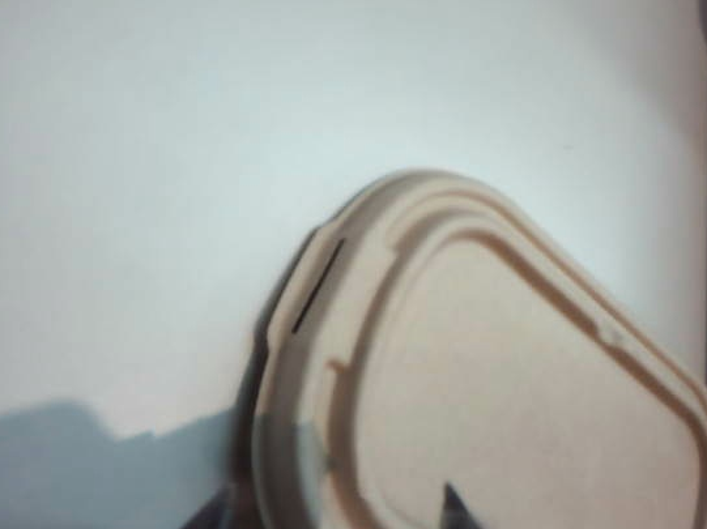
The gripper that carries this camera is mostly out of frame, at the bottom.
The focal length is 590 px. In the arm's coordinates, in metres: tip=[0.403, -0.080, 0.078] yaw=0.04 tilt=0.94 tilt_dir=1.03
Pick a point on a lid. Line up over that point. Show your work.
Lid: at (489, 400)
Going straight down, the gripper lands at: (238, 482)
Error right in the picture ≈ 0.068 m
Error up in the picture ≈ 0.019 m
Picture right, in the arm's axes = (cos(yaw), sin(yaw)) = (cos(0.04), sin(0.04)) = (0.999, 0.040)
Picture up, in the arm's axes = (-sin(yaw), cos(yaw)) = (-0.040, 0.999)
Move = error right × picture right + error up × picture up = 0.068 × (0.999, 0.040) + 0.019 × (-0.040, 0.999) = (0.067, 0.022) m
Target = tip + move = (0.403, -0.080) + (0.067, 0.022) = (0.470, -0.058) m
Distance to move = √(0.067² + 0.022²) = 0.071 m
Already lined up (within 0.02 m)? 0.071 ≥ 0.02, so no
